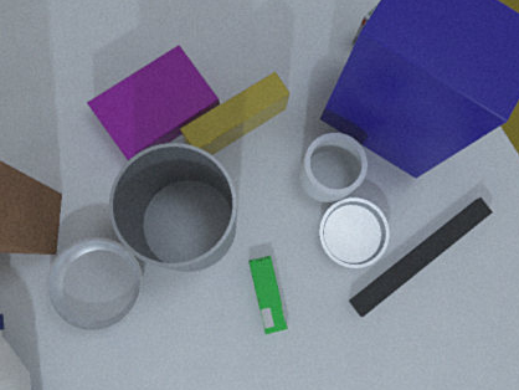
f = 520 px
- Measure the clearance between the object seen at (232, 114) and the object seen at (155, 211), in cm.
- 1.5 centimeters
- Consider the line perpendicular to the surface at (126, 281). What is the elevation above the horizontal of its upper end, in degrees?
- 90°
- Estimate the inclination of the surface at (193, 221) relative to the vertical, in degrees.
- 90°
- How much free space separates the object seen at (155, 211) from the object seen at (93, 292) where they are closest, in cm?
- 1.1 centimeters
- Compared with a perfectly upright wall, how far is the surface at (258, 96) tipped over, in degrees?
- 90°
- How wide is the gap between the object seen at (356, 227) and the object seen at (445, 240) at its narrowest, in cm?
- 1.4 centimeters
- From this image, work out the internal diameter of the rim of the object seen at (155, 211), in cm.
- 8.3 centimeters
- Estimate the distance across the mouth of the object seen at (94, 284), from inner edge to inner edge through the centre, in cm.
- 7.7 centimeters
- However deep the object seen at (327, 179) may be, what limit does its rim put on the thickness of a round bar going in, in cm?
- 4.6 centimeters
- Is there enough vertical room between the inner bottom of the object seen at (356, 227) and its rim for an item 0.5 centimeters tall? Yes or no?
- Yes
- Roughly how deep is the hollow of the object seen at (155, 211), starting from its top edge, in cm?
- 11.6 centimeters
